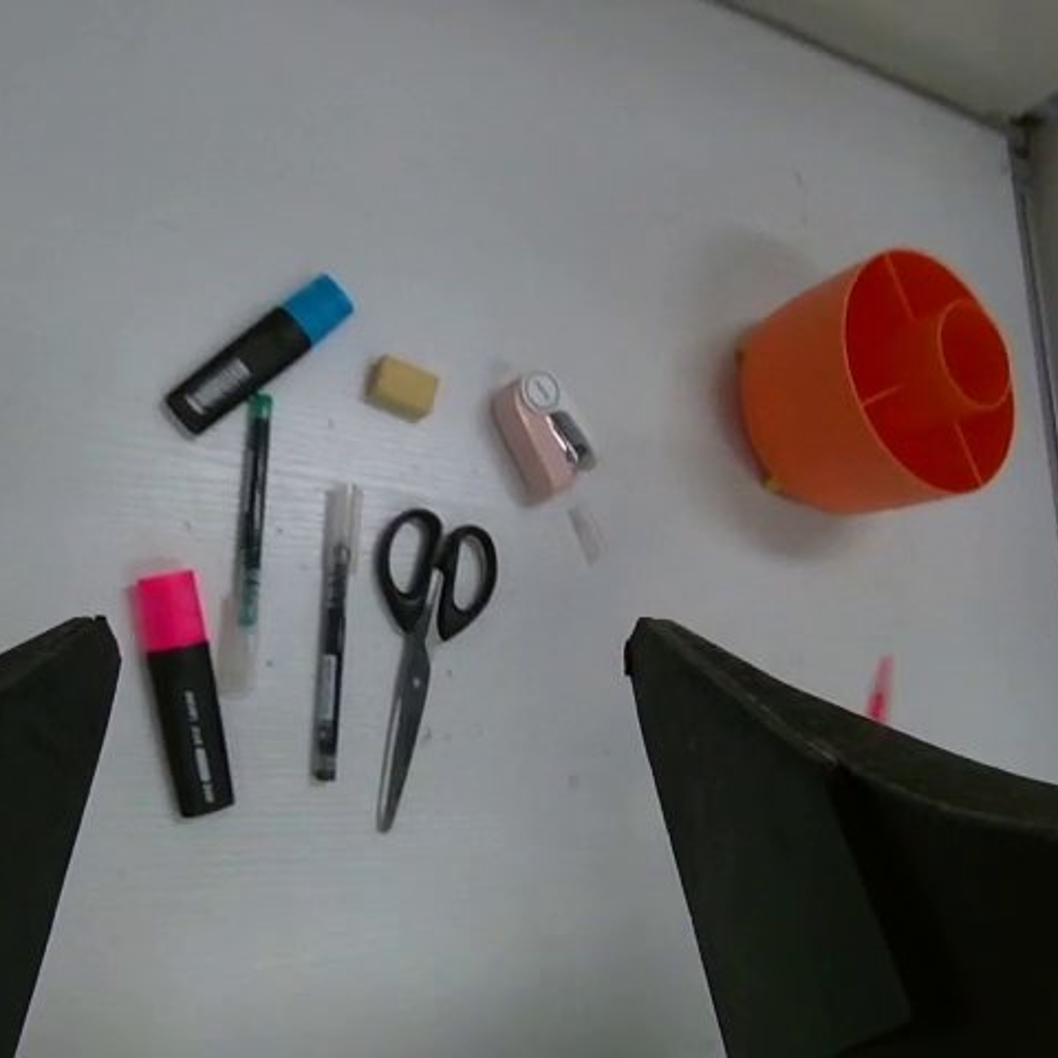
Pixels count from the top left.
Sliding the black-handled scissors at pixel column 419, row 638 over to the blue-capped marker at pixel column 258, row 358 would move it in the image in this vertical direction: up.
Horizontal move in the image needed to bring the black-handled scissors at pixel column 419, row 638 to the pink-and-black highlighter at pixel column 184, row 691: left.
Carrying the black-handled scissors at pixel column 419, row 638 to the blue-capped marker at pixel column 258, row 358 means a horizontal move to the left in the frame.
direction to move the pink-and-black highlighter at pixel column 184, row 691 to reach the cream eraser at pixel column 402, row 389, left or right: right
